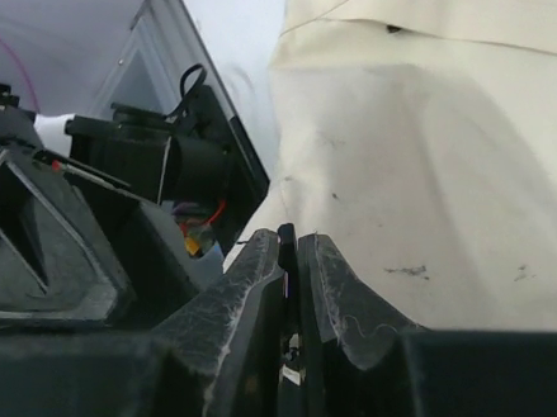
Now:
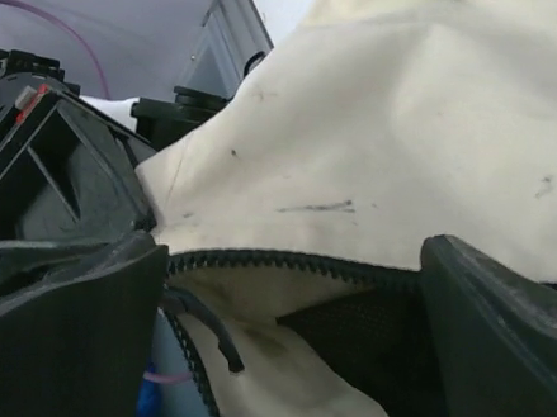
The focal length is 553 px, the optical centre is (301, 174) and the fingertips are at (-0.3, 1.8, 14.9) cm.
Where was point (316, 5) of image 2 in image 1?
[286, 42]
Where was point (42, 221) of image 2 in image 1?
[2, 283]
